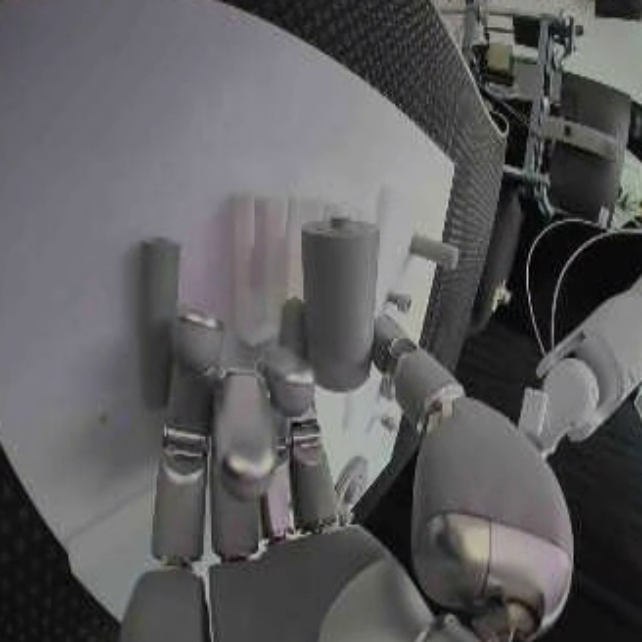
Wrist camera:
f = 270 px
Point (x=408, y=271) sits 9.8 in from the camera.
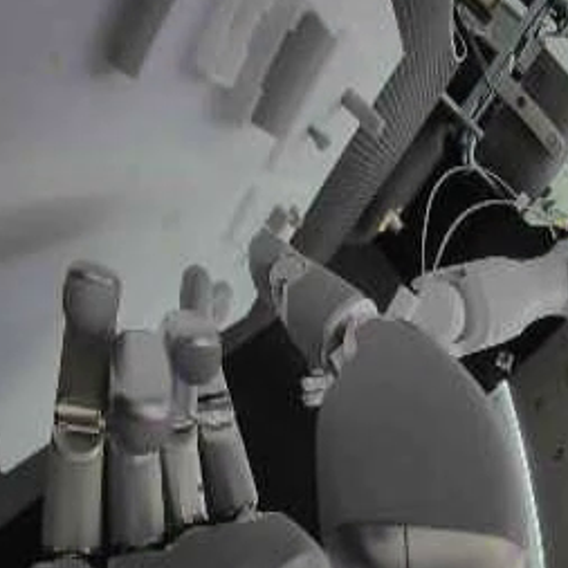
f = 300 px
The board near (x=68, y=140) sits 4.0 in from the camera.
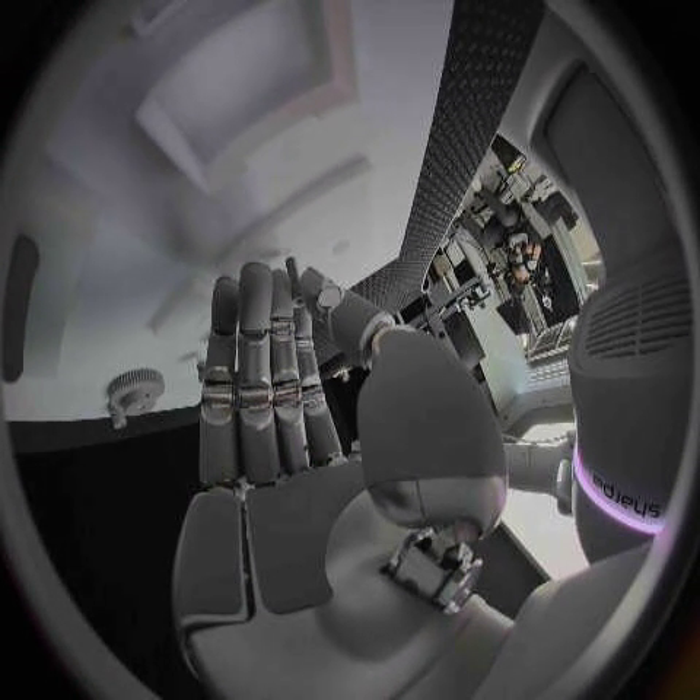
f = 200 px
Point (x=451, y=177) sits 6.2 in from the camera.
